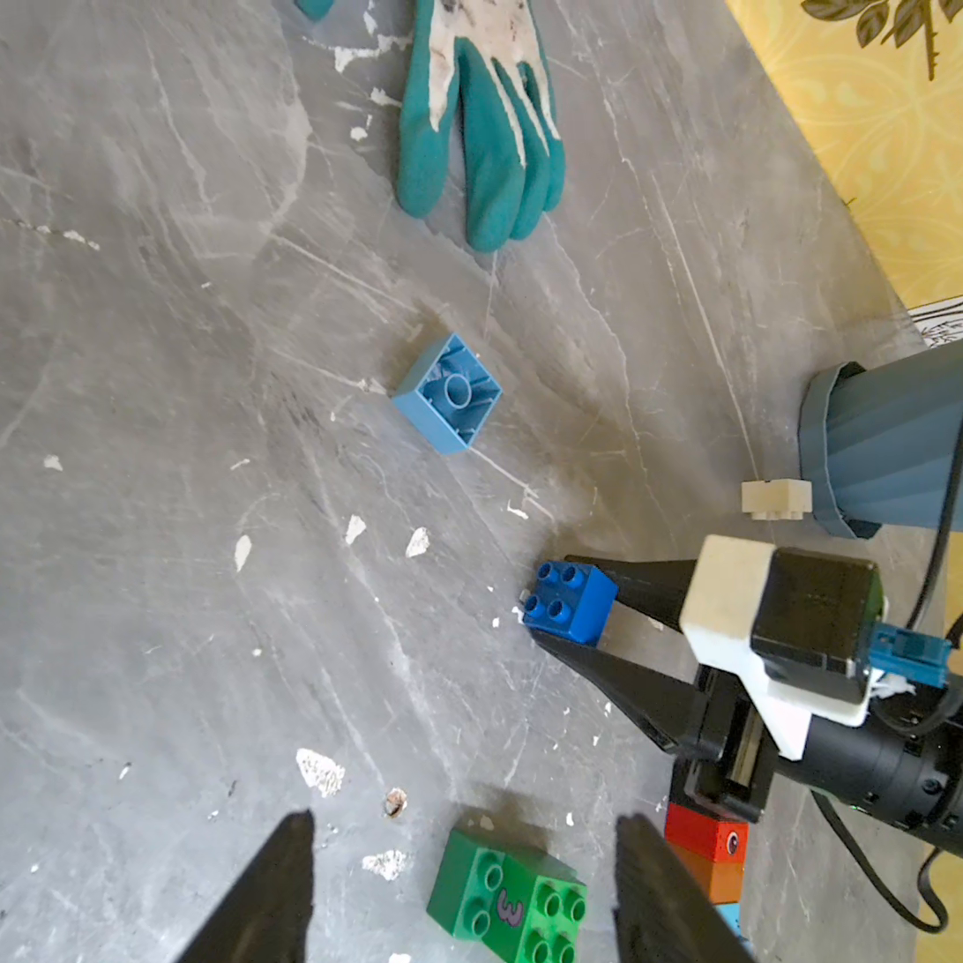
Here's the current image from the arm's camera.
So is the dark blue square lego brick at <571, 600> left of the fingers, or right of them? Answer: right
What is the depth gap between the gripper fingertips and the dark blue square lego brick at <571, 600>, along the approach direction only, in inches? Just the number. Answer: 6.1
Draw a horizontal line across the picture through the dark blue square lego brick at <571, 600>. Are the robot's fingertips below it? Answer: yes
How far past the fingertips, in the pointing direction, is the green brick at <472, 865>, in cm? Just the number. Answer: 8.8
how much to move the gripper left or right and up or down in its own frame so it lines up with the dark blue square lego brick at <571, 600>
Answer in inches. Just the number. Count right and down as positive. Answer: (2.0, 2.5)
